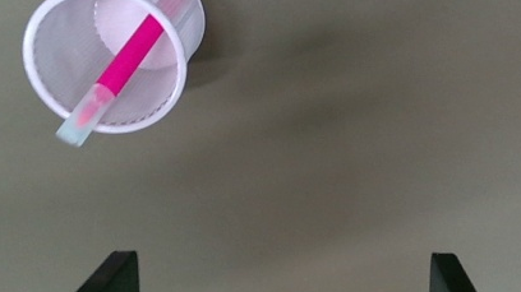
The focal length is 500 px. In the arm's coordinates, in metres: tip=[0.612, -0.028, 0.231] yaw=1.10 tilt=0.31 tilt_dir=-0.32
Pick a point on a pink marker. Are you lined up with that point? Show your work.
Pink marker: at (77, 128)
Where the gripper would land: (288, 39)
Offset right in the picture: about -0.120 m
Offset up in the picture: about -0.013 m
Picture right, in the arm's axes = (cos(yaw), sin(yaw)) = (cos(1.10), sin(1.10)) = (0.454, 0.891)
Picture up, in the arm's axes = (-sin(yaw), cos(yaw)) = (-0.891, 0.454)
Move = offset right * picture right + offset up * picture up = -0.120 * (0.454, 0.891) + (-0.013) * (-0.891, 0.454) = (-0.043, -0.113) m
Target = tip + move = (0.612, -0.028) + (-0.043, -0.113) = (0.569, -0.141) m
Length of the move = sqrt((-0.043)^2 + (-0.113)^2) = 0.121 m
Lined up (within 0.02 m)? 0.121 >= 0.02, so no
